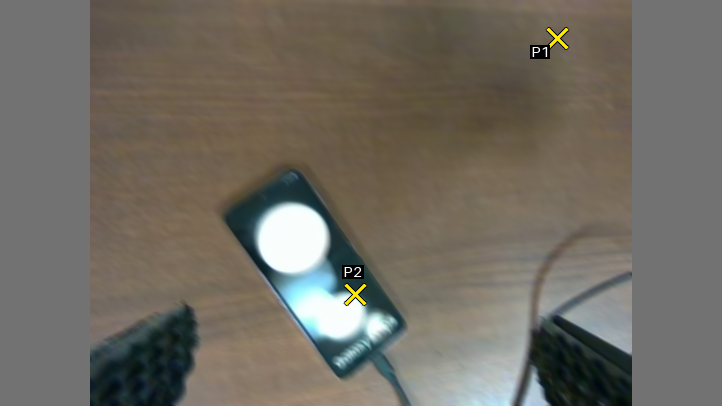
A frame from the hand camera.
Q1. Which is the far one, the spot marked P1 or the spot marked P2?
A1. The spot marked P1

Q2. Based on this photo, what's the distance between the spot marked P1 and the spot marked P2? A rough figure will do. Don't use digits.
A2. Thirty-three centimetres

